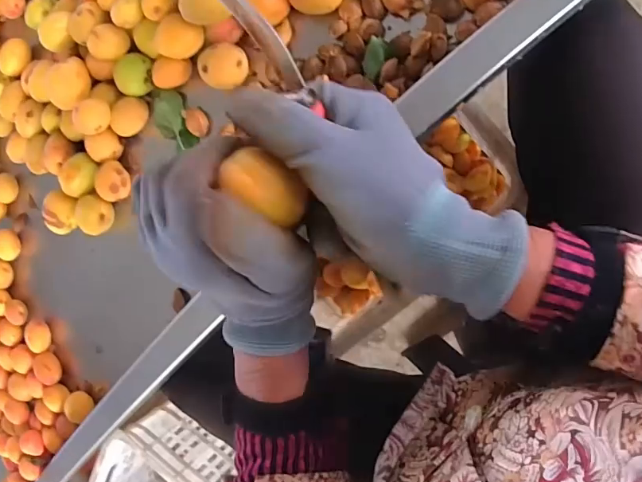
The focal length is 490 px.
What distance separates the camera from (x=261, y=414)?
0.899 feet

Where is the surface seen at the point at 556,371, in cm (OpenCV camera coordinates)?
(12.3, 6.8, 23.0)

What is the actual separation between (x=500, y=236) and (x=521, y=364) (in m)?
0.111

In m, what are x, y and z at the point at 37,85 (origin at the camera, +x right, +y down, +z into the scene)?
(-0.287, -0.155, 0.414)

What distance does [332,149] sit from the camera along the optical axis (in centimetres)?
19.4

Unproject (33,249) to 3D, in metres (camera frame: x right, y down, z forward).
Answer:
(-0.349, 0.006, 0.519)

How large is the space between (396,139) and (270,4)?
7.92 inches

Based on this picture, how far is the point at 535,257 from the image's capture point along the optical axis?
7.42 inches

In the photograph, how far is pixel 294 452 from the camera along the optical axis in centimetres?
27.0

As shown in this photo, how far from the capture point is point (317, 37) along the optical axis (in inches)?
14.94

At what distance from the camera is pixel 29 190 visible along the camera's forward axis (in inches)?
19.83

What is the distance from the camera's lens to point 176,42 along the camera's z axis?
36.3cm

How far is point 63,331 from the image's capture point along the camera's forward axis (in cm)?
54.5

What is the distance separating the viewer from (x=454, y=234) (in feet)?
0.616
